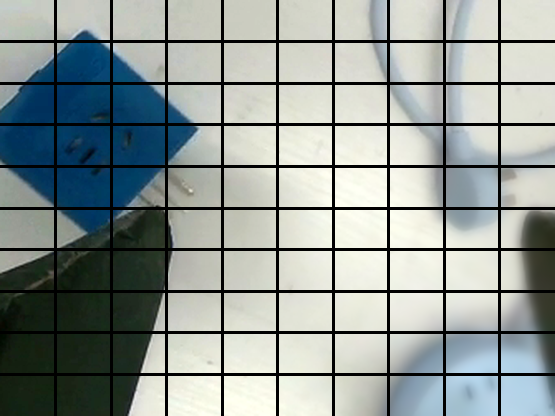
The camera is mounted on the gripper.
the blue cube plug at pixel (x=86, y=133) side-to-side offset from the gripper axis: 4 inches left
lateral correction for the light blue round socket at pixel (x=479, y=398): right
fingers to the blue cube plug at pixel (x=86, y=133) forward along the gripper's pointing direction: 3 inches
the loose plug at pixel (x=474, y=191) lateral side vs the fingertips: right
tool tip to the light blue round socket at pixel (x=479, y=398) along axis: 1 inch
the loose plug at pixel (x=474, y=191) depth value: 13 inches
